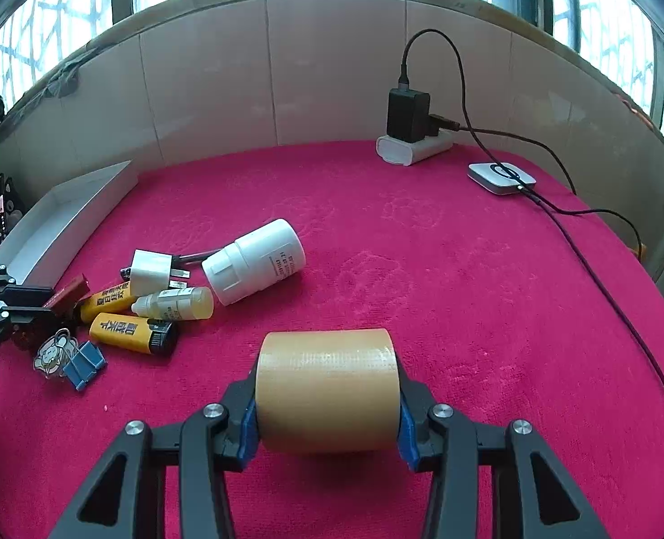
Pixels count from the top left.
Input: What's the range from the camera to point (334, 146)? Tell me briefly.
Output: Along the camera's viewing axis, point (334, 146) is 0.377 m out.
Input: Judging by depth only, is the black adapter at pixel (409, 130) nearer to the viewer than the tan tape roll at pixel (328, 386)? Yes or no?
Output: No
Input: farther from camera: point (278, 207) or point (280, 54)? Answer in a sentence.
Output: Out of point (278, 207) and point (280, 54), the one further from the camera is point (280, 54).
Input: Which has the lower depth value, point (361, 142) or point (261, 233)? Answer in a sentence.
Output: When point (361, 142) and point (261, 233) are compared by distance to the camera, the closer is point (261, 233).
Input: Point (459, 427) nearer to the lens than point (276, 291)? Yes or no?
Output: Yes
